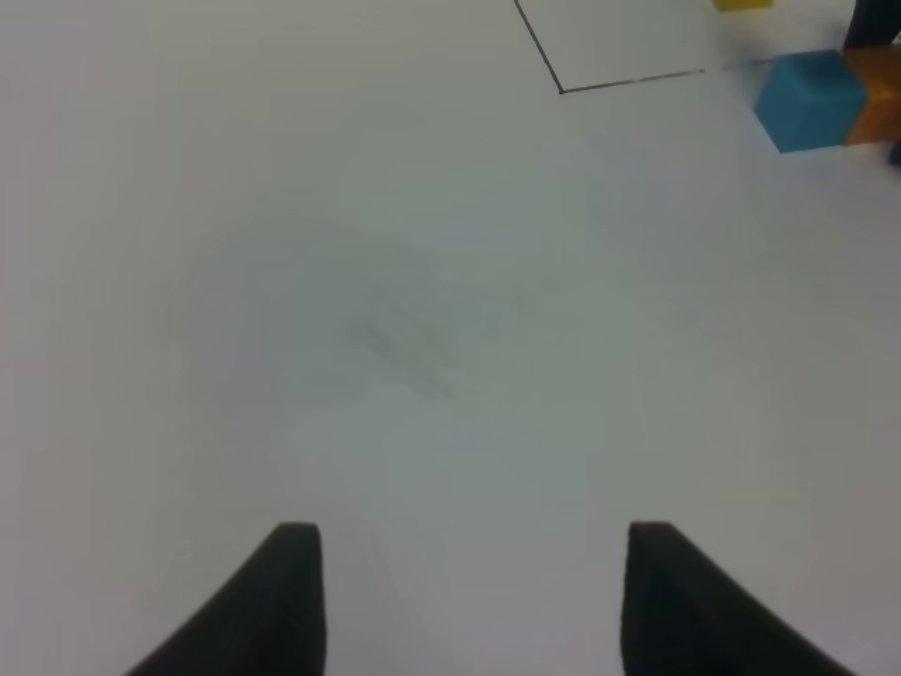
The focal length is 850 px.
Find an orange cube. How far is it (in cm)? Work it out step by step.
Location: (874, 64)
Edges: (872, 48), (873, 141)
Size in pixels = sqrt((873 - 872)**2 + (141 - 48)**2) = 93 px
True size ~ 5.3 cm
Depth = focal length * true size / size in pixels = 850 * 5.3 / 93 = 48.4 cm
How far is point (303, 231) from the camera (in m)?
0.46
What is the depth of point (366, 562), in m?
0.36
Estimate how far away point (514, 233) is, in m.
0.47
